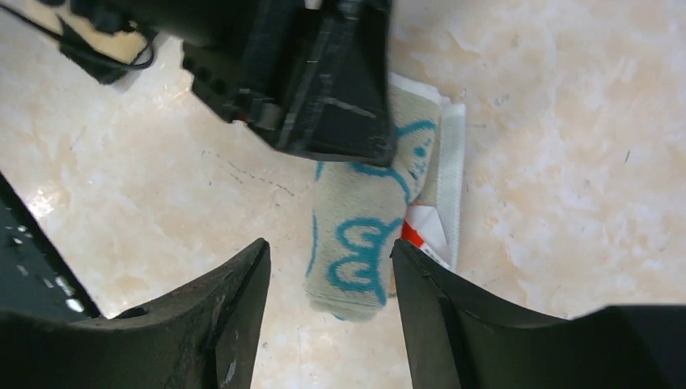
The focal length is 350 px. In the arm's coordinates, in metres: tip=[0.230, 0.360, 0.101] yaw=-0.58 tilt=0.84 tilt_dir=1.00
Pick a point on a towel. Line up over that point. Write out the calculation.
Towel: at (365, 194)
Going straight down, the gripper lands at: (336, 234)
Gap right in the image ~ 0.015 m
Gap up in the image ~ 0.021 m
Image right, in the arm's axes = (cos(yaw), sin(yaw)) = (cos(-0.58), sin(-0.58)) = (0.836, -0.548)
Image up, in the arm's axes = (-sin(yaw), cos(yaw)) = (0.548, 0.836)
Move = gap right * image right + gap up * image up = 0.015 * (0.836, -0.548) + 0.021 * (0.548, 0.836) = (0.024, 0.009) m
New position = tip + move = (0.230, 0.360) + (0.024, 0.009) = (0.254, 0.369) m
Distance to move = sqrt(0.024**2 + 0.009**2) = 0.026 m
Lined up before moving (within 0.02 m)? 0.026 >= 0.02, so no
